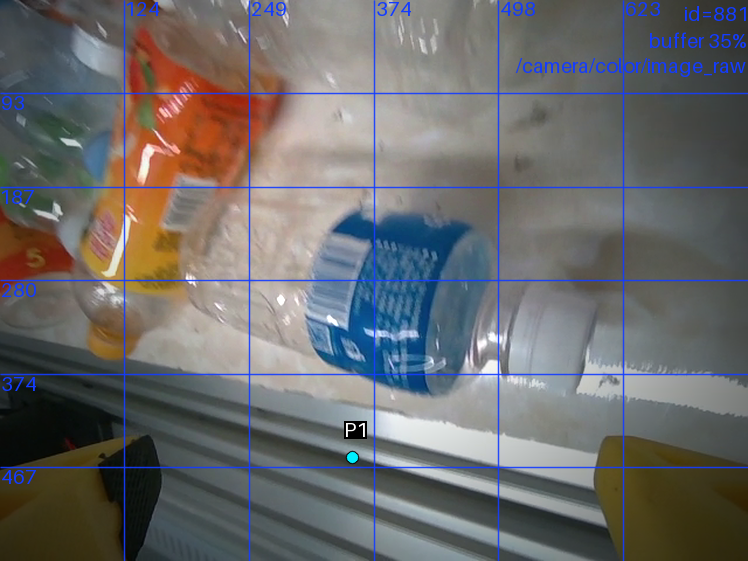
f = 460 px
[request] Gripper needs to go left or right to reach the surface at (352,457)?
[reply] left
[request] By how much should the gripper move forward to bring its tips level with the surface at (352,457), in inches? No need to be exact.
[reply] 5 inches
